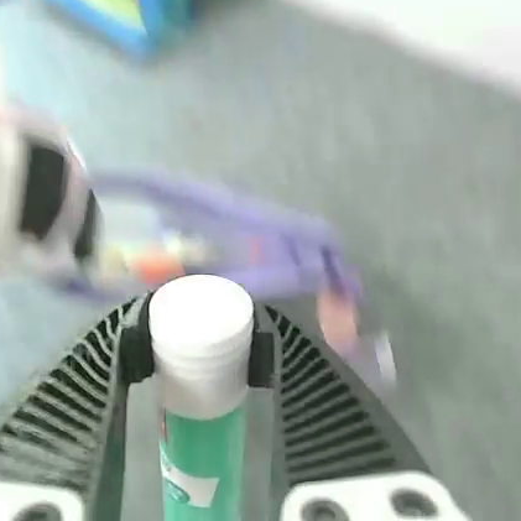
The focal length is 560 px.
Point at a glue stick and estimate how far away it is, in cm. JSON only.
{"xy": [198, 313], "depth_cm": 11.9}
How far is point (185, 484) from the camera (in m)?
0.143
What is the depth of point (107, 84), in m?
0.545
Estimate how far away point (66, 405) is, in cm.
9.4
